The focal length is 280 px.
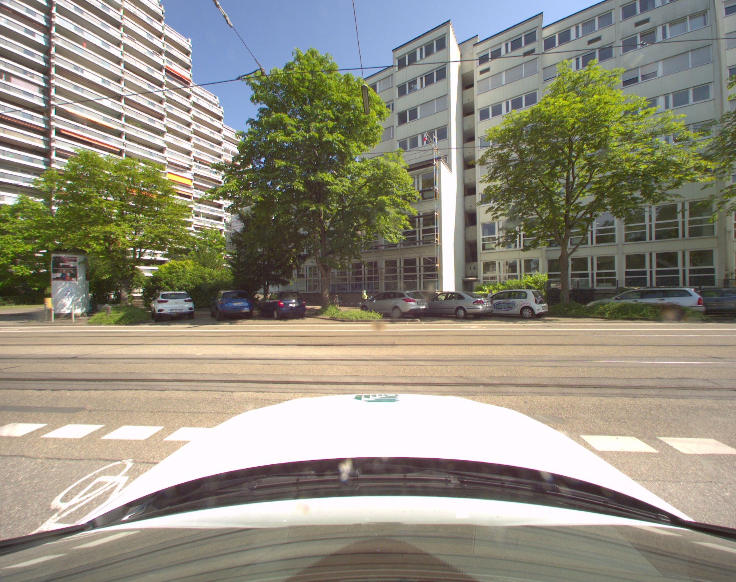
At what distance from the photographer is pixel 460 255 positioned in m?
27.2

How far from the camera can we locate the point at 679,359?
5.37 meters

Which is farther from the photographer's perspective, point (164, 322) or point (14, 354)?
point (164, 322)

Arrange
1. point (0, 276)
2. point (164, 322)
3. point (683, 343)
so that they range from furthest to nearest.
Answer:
1. point (0, 276)
2. point (164, 322)
3. point (683, 343)

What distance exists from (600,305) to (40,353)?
2097cm

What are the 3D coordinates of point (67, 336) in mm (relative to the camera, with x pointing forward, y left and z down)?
(10113, 11222, 1695)

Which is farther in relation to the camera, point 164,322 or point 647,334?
point 164,322

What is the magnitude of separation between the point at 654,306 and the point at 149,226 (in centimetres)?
2598

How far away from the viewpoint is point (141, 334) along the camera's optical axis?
10.1m

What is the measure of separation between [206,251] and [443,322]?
43.3 m

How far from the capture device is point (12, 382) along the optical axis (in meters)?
4.69

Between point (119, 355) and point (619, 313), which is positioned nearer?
point (119, 355)

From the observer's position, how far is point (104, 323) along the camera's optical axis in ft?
46.2

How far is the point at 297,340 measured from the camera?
8.16 m

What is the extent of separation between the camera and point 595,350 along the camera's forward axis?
6.11 metres

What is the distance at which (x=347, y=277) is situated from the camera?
27.0m

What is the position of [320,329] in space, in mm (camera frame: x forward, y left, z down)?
(10782, 2057, 1549)

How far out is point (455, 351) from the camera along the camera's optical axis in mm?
6301

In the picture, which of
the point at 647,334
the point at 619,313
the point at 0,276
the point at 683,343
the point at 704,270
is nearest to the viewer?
the point at 683,343

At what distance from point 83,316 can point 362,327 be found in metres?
18.9

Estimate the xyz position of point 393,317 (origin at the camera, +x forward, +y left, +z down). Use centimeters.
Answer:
(1534, -114, 152)

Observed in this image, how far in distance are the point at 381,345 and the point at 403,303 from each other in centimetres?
705

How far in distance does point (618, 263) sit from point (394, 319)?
22440 millimetres
